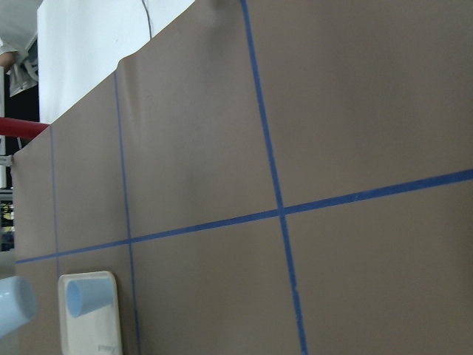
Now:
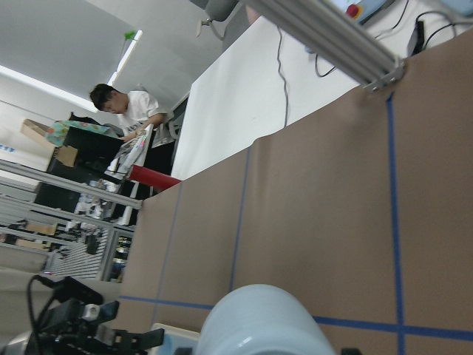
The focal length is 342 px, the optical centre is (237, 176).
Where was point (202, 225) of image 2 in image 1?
[84, 166]
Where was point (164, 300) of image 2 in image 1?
[64, 252]
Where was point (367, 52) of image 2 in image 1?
out of view
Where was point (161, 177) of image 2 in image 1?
[27, 124]
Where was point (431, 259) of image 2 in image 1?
[296, 145]
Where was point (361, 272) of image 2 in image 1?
[241, 172]
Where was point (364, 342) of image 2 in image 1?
[253, 231]
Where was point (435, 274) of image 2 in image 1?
[301, 156]
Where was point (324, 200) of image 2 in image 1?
[199, 112]
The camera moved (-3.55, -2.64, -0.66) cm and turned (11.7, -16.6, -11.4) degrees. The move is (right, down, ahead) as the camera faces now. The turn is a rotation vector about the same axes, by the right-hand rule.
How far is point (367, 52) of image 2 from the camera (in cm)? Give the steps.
Match in image 1: out of view, so can't triangulate
Estimated depth ≈ 50.9 cm
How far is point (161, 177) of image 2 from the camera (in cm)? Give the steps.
Match in image 1: (27, 124)
Lens distortion: small
Without the rotation = (27, 124) rotated by (-11.7, 16.6, 11.4) degrees = (153, 170)
Parallax in x = 153 - 161 = -8 px, too small to triangulate
Estimated depth ≈ 141.9 cm
